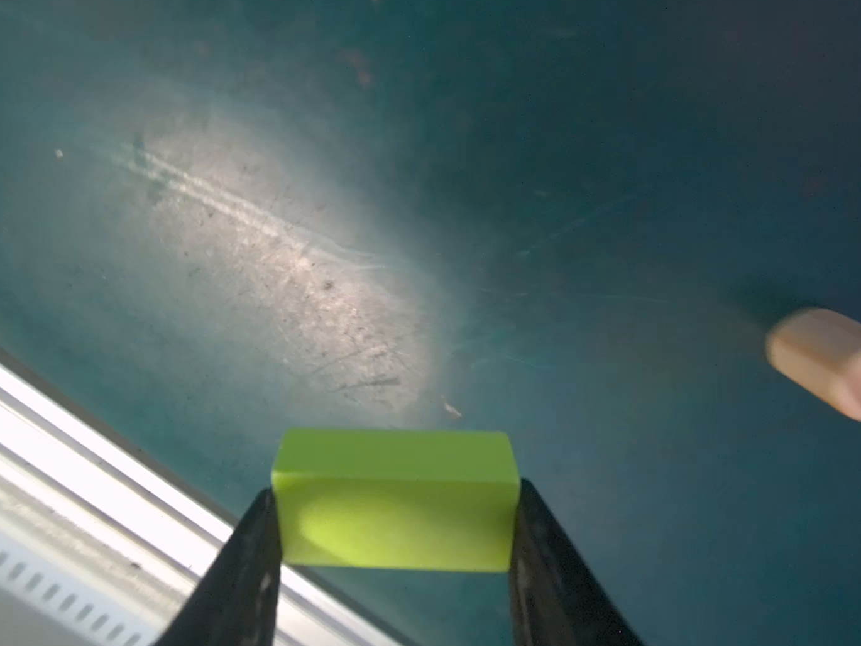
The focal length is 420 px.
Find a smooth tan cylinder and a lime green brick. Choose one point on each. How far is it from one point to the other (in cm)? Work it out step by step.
Smooth tan cylinder: at (850, 364), depth ~ 14.9 cm
Lime green brick: at (406, 500), depth ~ 8.9 cm
Offset in the image plane ~ 16.1 cm
Depth offset = 14.9 - 8.9 = 6.0 cm
Total distance = sqrt(offset in the image plane**2 + depth offset**2) = sqrt(16.1**2 + 6.0**2) = 17.2 cm
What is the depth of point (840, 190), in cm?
16.1
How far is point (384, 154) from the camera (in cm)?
16.3
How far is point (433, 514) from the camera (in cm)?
9.0
